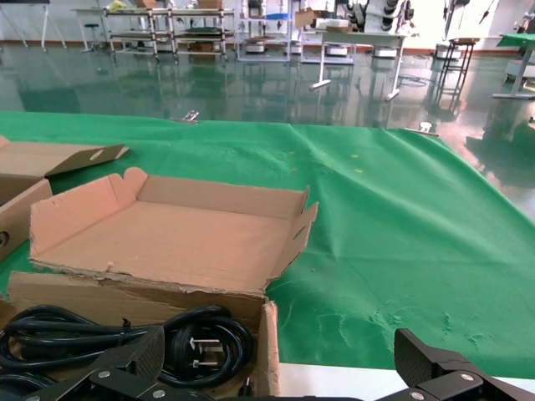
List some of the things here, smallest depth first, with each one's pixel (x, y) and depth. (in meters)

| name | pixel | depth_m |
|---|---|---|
| black power cable | [37, 386] | 0.212 |
| black power cable | [50, 337] | 0.242 |
| brown cardboard box | [105, 302] | 0.282 |
| brown cardboard box | [199, 234] | 0.369 |
| brown cardboard box | [24, 166] | 0.531 |
| white folding table | [328, 38] | 2.898 |
| brown cardboard box | [307, 16] | 3.038 |
| black stool | [469, 43] | 3.288 |
| metal shelf rack | [349, 59] | 4.208 |
| metal shelf rack | [242, 37] | 4.681 |
| brown cardboard box | [198, 46] | 4.903 |
| metal shelf rack | [151, 34] | 4.932 |

